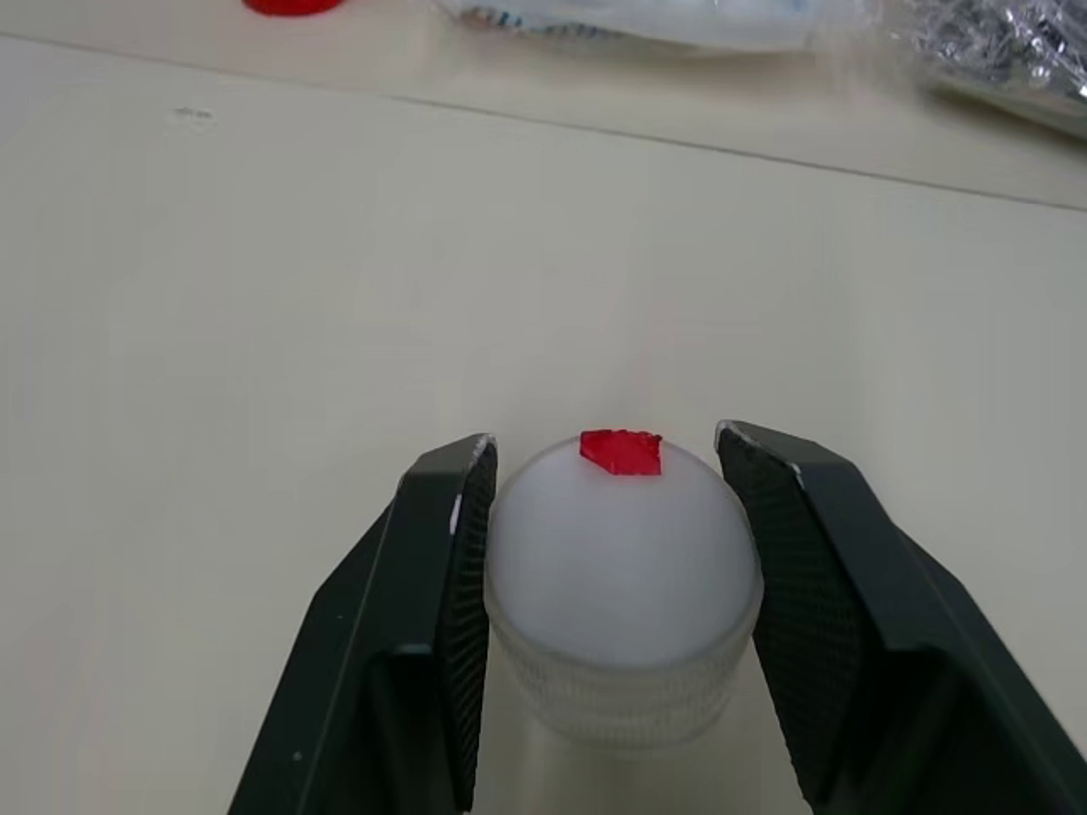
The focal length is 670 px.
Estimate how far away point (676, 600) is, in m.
0.07
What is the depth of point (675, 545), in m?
0.08
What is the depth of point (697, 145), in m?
0.19
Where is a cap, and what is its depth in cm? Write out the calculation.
Position in the image: (622, 588)
Endpoints: (485, 587), (760, 602)
Size in the image = sqrt((760 - 485)^2 + (602 - 587)^2) = 275 px
Real size: about 3.2 cm
Depth = focal length * real size / size in the image = 670 * 3.2 / 275 = 7.8 cm
